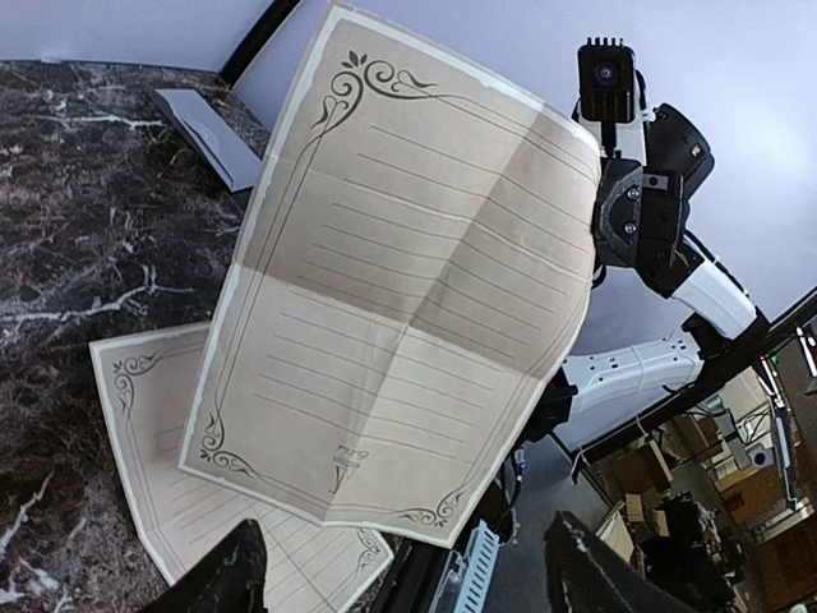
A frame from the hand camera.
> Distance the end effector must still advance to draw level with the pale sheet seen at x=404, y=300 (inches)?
5 in
